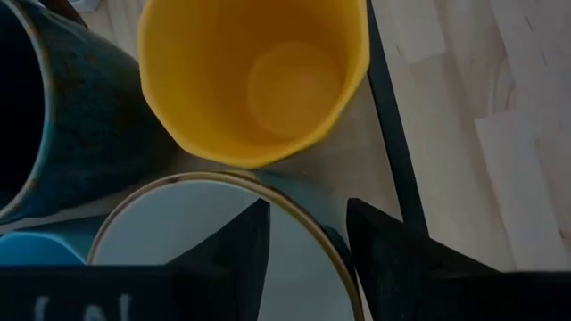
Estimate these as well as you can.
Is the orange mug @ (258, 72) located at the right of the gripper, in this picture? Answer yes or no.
No.
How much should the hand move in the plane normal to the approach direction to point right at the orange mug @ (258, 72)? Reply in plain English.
To center the orange mug @ (258, 72) on the tool axis, the gripper moves 1.2 in to the left and 1.8 in up.
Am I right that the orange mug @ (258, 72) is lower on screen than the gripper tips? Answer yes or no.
No.
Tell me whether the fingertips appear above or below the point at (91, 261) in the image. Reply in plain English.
The fingertips appear above the point at (91, 261) in the image.
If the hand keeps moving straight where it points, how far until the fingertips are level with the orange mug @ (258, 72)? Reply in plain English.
Along where the gripper points, the separation between its tips and the orange mug @ (258, 72) is 4.3 in.
